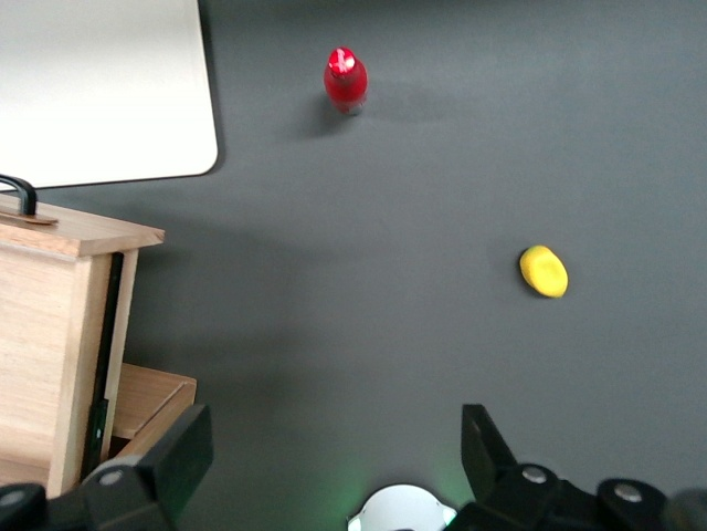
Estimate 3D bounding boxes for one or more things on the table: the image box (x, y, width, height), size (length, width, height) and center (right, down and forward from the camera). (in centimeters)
red bottle: [324, 48, 44, 67]; [4.6, 3.6, 19.5]; [-0.8, -21.3, 51.6] cm
yellow oval object: [519, 246, 50, 52]; [7.7, 5.3, 4.3]; [28.0, 1.0, 62.9] cm

